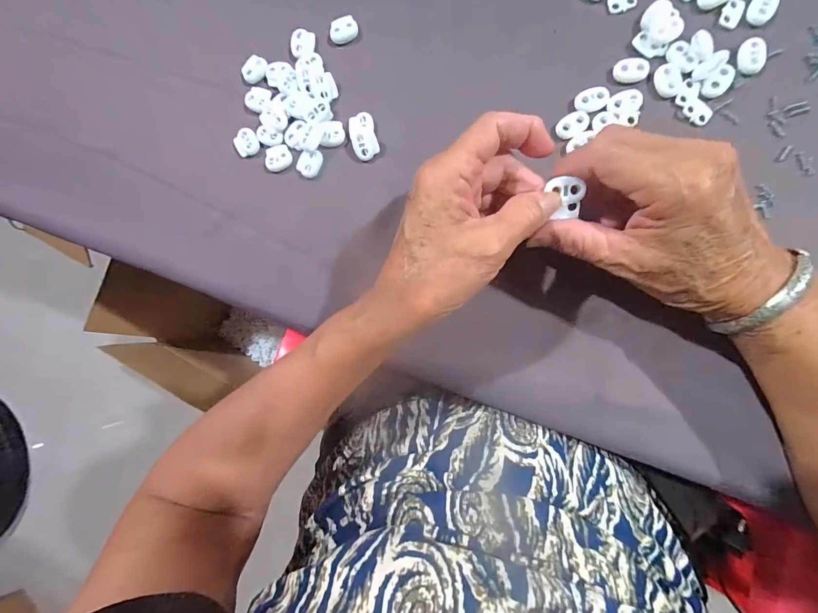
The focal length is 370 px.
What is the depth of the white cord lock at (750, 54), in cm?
24.1
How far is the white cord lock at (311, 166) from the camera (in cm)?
28.9
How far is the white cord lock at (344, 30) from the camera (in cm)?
28.9
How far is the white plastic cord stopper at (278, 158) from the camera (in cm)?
29.2
